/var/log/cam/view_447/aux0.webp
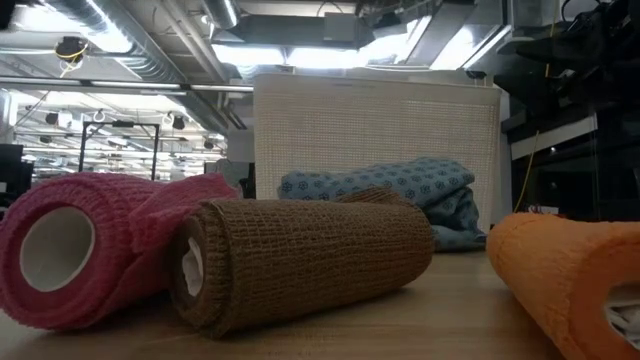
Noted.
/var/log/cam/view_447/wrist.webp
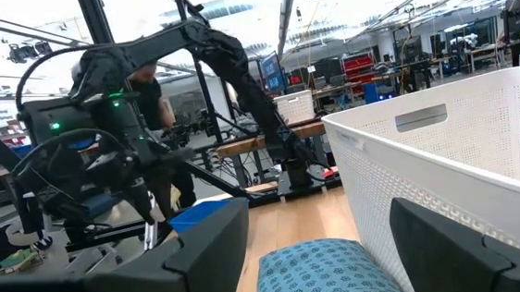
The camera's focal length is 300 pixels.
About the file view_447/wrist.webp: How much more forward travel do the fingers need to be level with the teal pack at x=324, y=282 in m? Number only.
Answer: 0.120
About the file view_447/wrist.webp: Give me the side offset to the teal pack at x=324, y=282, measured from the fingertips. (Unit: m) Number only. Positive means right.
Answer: 0.016
